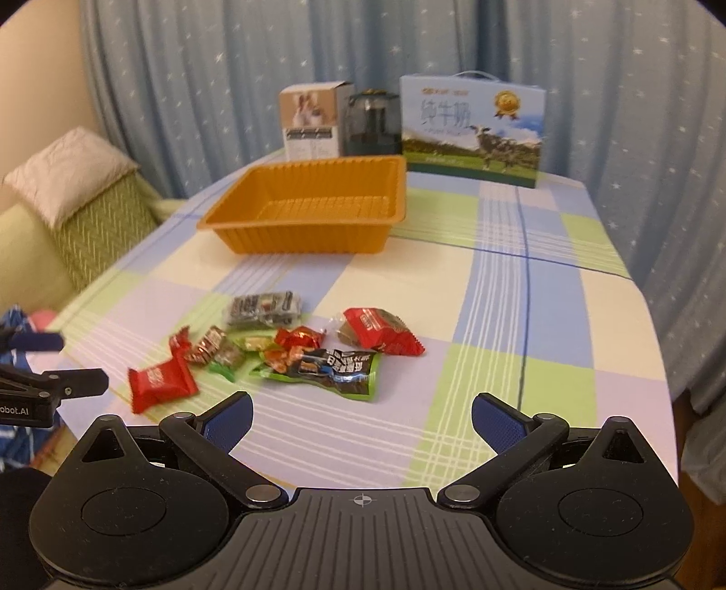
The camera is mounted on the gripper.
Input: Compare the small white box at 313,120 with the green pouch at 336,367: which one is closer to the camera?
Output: the green pouch
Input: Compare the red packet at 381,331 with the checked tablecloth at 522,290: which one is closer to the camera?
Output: the red packet
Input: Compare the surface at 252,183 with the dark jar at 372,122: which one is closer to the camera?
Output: the surface at 252,183
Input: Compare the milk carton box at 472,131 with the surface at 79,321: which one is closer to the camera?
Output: the surface at 79,321
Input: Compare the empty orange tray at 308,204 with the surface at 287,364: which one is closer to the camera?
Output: the surface at 287,364
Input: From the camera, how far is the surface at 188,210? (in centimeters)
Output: 60.2 cm
